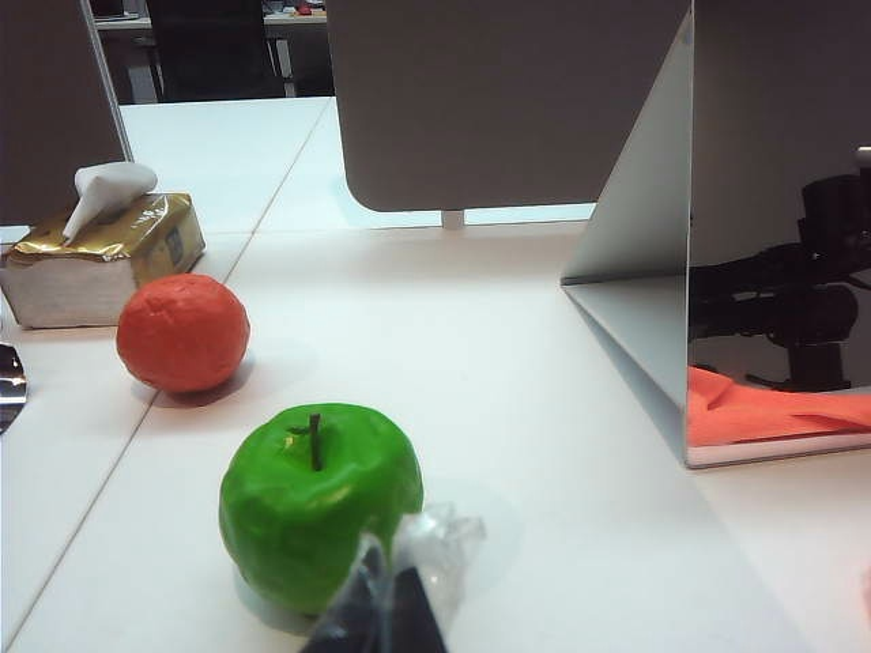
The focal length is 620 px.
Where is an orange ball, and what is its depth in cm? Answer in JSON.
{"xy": [183, 325], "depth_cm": 34.8}
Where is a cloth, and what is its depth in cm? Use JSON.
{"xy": [727, 414], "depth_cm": 30.8}
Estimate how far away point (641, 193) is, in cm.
39.5
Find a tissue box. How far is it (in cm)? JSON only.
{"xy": [76, 285], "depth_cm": 44.5}
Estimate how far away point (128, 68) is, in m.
2.867
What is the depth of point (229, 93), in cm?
258.2
